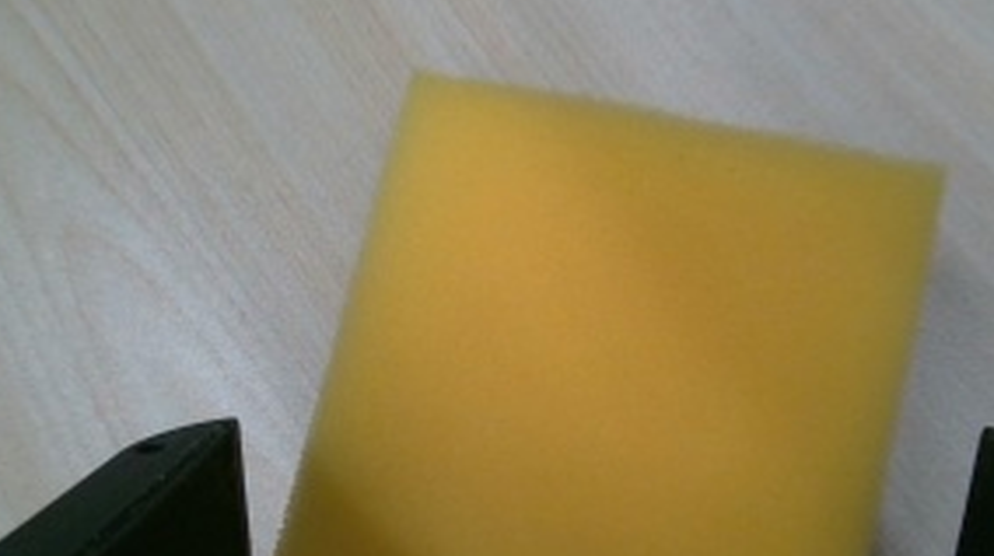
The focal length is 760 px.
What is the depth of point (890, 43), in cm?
12.3
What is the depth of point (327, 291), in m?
0.130
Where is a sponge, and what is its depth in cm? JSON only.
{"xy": [607, 477], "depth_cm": 9.4}
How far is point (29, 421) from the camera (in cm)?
13.4
